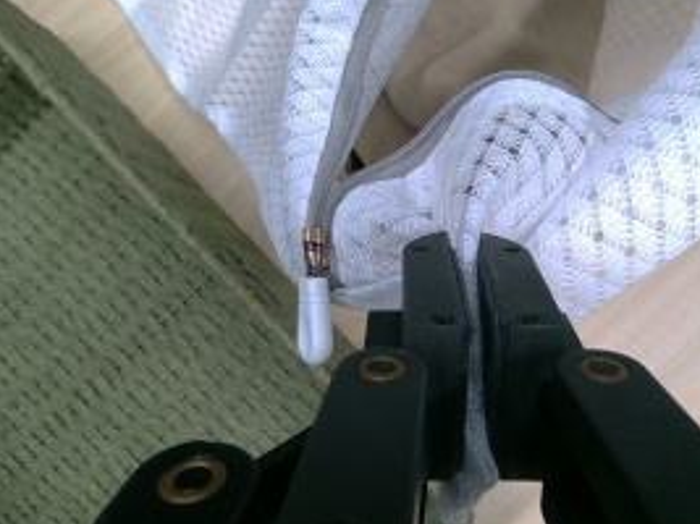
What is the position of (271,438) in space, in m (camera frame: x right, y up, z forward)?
(-0.049, -0.112, 0.365)

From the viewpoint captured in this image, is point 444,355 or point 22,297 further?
point 22,297

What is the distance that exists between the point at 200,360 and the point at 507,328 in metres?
0.32

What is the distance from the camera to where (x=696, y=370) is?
0.33m

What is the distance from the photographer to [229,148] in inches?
14.94

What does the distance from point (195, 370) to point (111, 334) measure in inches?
2.31

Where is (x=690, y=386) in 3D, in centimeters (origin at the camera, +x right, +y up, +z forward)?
(21.4, -7.8, 33.0)

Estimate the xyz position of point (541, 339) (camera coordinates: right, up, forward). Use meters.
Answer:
(0.028, -0.011, 0.080)

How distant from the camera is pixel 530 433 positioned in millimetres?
83

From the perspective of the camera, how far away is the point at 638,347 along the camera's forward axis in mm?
335

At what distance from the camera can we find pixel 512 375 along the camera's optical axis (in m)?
0.08

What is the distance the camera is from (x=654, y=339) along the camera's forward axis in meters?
0.33

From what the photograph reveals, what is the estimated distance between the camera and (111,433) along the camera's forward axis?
1.249 feet

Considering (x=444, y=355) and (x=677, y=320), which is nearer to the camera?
(x=444, y=355)

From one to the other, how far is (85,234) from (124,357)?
0.271ft

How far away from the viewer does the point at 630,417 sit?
6.2 cm

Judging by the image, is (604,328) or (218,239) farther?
(604,328)

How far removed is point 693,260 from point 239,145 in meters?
0.29

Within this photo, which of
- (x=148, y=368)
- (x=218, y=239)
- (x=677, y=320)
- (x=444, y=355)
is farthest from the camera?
(x=148, y=368)

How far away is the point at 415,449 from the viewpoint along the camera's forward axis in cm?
6.0

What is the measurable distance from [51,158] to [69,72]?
84mm

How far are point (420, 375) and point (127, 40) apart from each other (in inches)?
15.16

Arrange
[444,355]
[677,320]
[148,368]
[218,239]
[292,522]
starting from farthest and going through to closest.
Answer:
[148,368] > [677,320] > [218,239] > [444,355] > [292,522]
